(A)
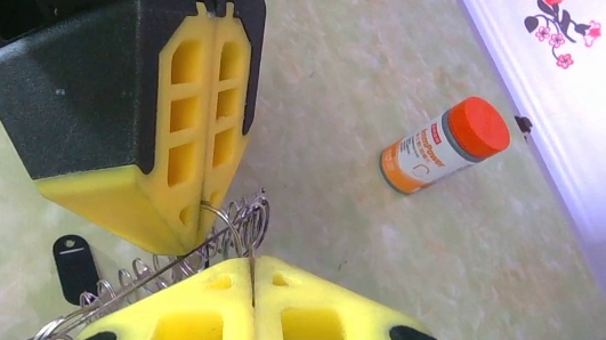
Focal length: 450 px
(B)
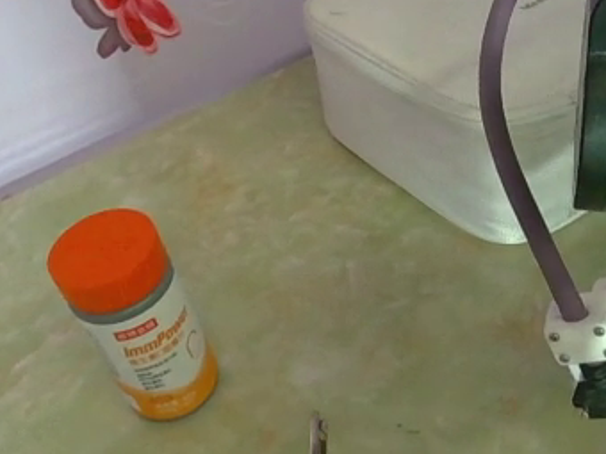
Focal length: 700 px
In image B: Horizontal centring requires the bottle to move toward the right.
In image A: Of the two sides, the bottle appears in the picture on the right.
